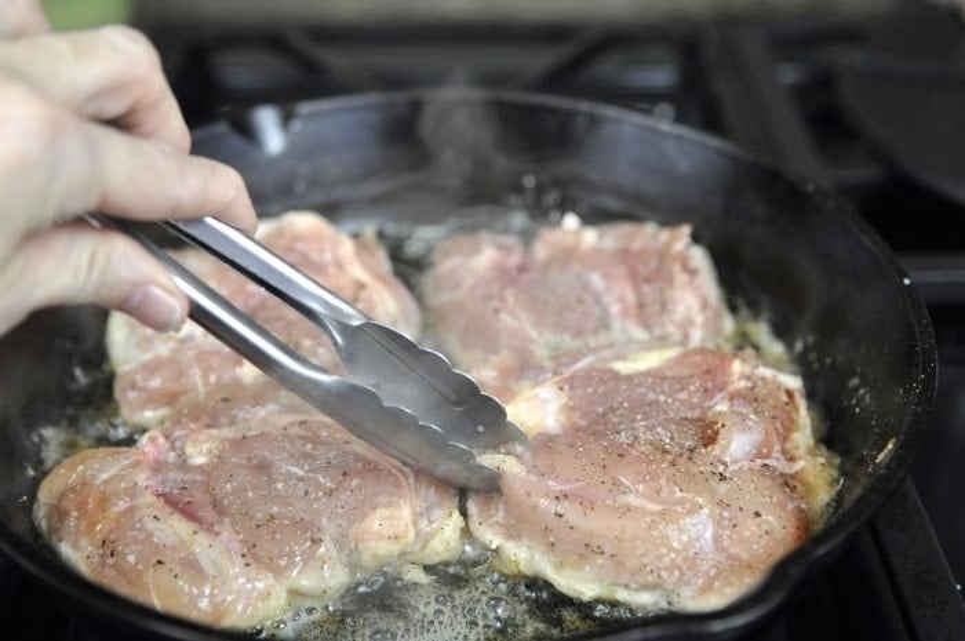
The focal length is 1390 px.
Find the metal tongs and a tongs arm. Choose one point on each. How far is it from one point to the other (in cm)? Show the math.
Metal tongs: at (370, 352), depth ≈ 42.2 cm
Tongs arm: at (320, 382), depth ≈ 41.3 cm
Offset across the image ≈ 1.7 cm
Depth offset = 42.2 − 41.3 = 0.9 cm
Total distance = √(offset across the image² + depth offset²) = √(1.7² + 0.9²) = 1.9 cm
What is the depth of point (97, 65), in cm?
36.0
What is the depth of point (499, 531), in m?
0.428
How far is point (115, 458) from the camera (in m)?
0.436
